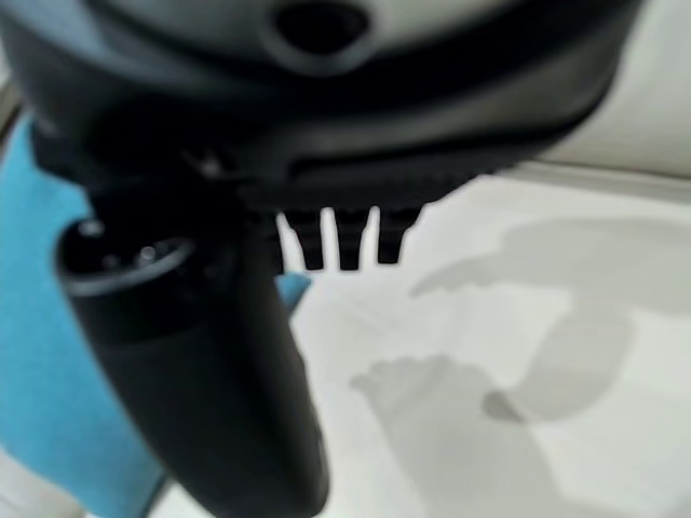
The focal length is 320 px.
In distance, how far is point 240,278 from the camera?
68mm

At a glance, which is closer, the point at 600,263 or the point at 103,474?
the point at 600,263

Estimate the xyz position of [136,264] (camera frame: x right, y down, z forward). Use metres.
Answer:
(-0.039, -0.001, 0.062)

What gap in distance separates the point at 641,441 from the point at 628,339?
0.178ft

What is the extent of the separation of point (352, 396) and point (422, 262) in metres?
0.140

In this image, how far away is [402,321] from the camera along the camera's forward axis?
29.5 cm

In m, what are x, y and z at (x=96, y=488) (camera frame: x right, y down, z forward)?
(-0.261, 0.229, 0.339)

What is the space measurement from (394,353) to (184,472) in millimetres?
226

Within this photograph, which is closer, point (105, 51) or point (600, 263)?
point (105, 51)

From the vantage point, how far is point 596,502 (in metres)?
0.175

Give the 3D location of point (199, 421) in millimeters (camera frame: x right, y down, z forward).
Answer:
(-33, 34, 73)

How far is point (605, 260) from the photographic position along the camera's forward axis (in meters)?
0.206

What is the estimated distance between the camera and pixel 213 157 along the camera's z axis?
0.055m

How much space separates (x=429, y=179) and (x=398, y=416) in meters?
0.243

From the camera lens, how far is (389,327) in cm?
30.2

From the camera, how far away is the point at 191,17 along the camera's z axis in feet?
0.134

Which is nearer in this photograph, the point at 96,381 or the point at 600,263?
the point at 600,263

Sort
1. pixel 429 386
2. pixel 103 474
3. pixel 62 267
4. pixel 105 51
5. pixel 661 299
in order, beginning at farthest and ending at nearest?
pixel 103 474 → pixel 429 386 → pixel 661 299 → pixel 62 267 → pixel 105 51

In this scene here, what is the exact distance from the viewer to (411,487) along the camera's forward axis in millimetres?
239

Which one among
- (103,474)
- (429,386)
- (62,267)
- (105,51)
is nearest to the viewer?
(105,51)

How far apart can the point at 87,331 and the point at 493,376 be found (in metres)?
0.235

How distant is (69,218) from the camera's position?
32.4 cm

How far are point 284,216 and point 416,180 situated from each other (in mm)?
65
